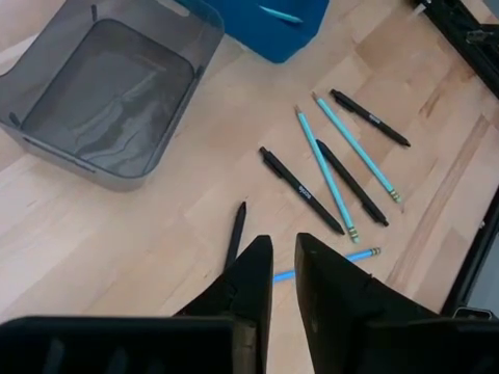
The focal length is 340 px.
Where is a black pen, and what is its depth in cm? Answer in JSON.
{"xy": [272, 161], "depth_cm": 39.7}
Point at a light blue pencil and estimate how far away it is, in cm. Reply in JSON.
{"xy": [352, 233], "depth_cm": 41.7}
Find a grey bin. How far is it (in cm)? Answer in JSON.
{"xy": [87, 102], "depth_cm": 34.3}
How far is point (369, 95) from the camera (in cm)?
49.0
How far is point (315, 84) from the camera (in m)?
0.458
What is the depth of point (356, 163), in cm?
45.0
